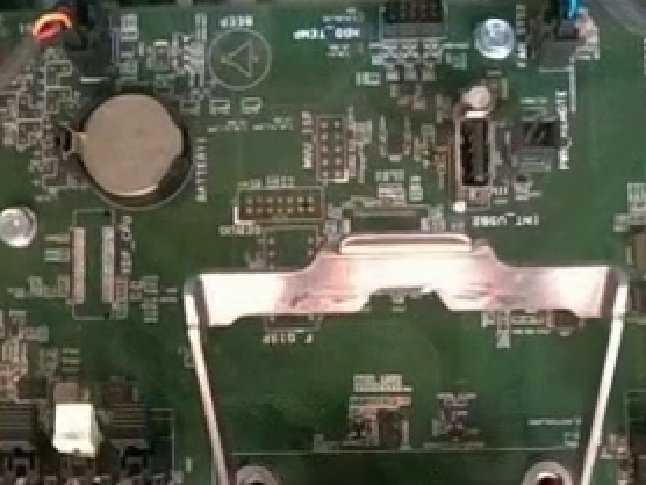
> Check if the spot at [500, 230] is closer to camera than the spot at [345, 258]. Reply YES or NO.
NO.
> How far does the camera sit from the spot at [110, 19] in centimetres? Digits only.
19.3
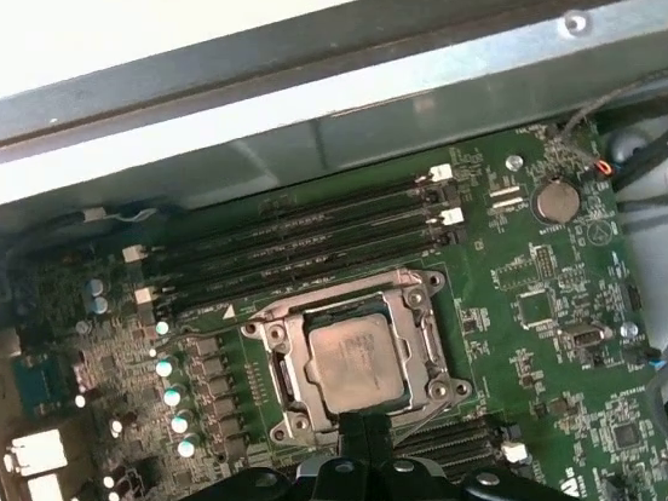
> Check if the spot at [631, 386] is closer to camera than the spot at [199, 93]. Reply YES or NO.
NO.
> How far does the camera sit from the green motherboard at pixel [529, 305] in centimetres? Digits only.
23.7
